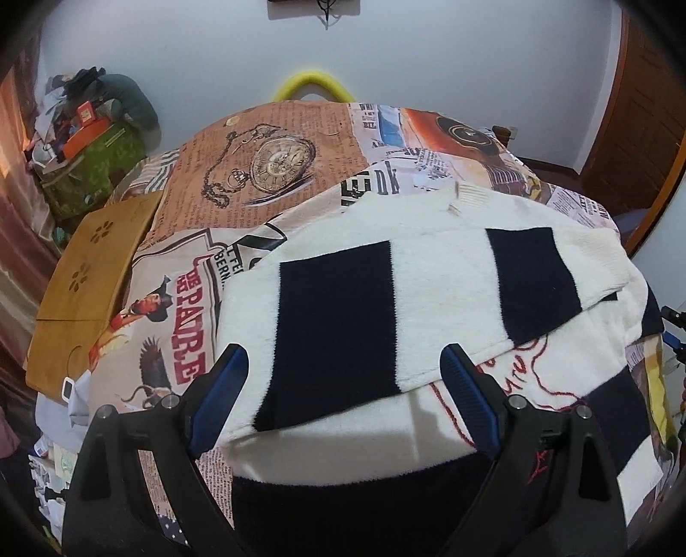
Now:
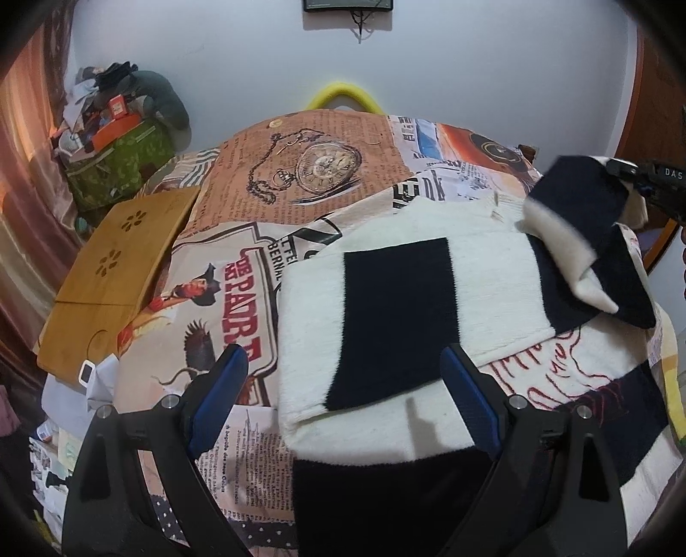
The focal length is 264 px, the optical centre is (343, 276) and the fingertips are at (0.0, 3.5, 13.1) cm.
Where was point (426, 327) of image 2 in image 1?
[360, 345]
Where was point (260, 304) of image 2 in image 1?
[206, 319]
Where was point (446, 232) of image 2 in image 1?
[392, 233]
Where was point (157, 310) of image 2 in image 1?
[117, 329]
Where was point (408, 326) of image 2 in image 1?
[341, 344]
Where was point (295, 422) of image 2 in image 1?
[228, 441]
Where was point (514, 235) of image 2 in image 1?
[471, 233]
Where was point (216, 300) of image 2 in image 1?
[168, 315]
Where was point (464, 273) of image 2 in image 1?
[407, 282]
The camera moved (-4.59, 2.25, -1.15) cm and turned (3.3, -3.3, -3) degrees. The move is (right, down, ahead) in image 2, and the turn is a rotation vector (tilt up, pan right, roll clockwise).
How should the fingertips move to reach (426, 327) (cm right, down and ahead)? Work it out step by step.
Match in image 1: (360, 345)
Lens distortion: too large to triangulate
Depth by eye ≈ 20.2 cm
Right of the camera ≈ 6.7 cm
Down from the camera ≈ 4.1 cm
From the fingertips = (right, down, depth) - fingertips = (6.7, 4.1, 20.2) - (0.0, 3.5, 13.1) = (6.7, 0.6, 7.1) cm
Between the fingers? no
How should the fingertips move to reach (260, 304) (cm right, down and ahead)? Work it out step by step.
Match in image 1: (206, 319)
Lens distortion: too large to triangulate
Depth by eye ≈ 27.1 cm
Right of the camera ≈ -8.9 cm
Down from the camera ≈ 3.0 cm
From the fingertips = (right, down, depth) - fingertips = (-8.9, 3.0, 27.1) - (0.0, 3.5, 13.1) = (-8.9, -0.5, 14.0) cm
Between the fingers? no
